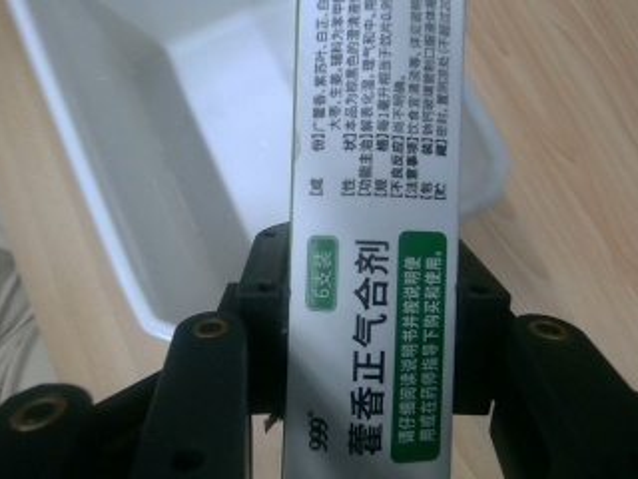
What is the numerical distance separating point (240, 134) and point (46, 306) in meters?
0.191

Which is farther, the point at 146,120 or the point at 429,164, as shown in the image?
the point at 146,120

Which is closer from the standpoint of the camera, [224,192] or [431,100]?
[431,100]

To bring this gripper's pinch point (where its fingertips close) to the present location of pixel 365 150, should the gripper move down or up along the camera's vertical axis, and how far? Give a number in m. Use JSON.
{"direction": "up", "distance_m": 0.021}

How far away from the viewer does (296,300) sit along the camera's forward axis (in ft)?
0.241

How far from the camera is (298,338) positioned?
7.4cm

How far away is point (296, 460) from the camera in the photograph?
0.242ft

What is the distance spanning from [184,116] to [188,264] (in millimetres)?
126

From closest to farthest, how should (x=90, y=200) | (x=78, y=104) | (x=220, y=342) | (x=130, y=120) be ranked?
(x=220, y=342)
(x=90, y=200)
(x=78, y=104)
(x=130, y=120)

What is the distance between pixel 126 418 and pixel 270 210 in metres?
0.260

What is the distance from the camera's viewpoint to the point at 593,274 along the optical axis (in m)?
0.315

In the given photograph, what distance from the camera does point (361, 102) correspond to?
74mm

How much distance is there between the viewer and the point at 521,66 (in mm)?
340

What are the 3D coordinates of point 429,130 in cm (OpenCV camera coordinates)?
(1.9, -1.9, 7.4)

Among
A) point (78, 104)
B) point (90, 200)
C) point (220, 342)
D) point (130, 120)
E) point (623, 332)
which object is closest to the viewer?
point (220, 342)

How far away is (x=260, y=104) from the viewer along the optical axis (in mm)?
334

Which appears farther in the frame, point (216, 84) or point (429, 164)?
point (216, 84)

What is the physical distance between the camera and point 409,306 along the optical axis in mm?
74

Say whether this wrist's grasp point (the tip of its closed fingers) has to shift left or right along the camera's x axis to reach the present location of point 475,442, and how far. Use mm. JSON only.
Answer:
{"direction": "right", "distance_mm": 101}

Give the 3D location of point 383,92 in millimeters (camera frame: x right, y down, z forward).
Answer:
(11, -25, 74)

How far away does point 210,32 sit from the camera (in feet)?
1.117

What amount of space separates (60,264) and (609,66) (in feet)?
1.463

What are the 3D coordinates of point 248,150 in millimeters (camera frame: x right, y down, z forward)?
(-54, -67, 328)

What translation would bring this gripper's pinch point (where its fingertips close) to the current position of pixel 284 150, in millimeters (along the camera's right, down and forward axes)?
(-33, -74, 216)

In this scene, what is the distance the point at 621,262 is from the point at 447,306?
12.28 inches

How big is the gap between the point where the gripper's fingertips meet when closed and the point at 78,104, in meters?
0.181

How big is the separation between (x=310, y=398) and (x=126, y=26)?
12.79 inches
